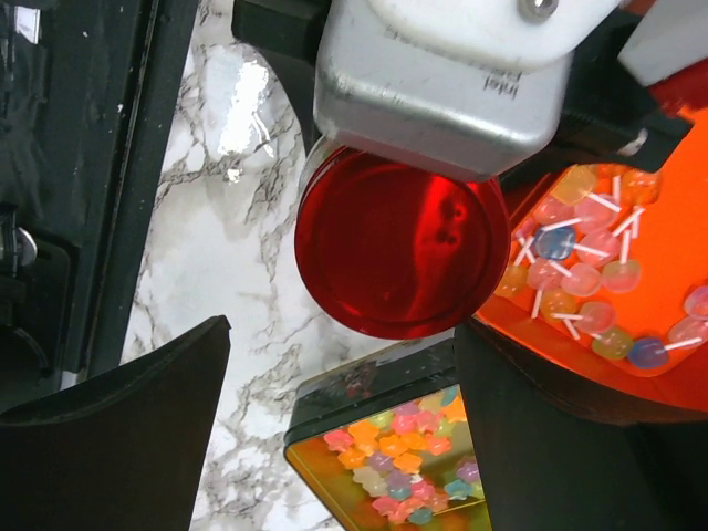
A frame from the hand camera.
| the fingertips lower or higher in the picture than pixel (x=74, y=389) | Higher. |
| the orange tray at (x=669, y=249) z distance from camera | 25.0 centimetres. |
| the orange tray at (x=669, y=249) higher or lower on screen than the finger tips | Higher. |
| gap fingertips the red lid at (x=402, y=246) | 4.6 centimetres. |
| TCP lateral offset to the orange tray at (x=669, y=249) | Right 18.9 centimetres. |
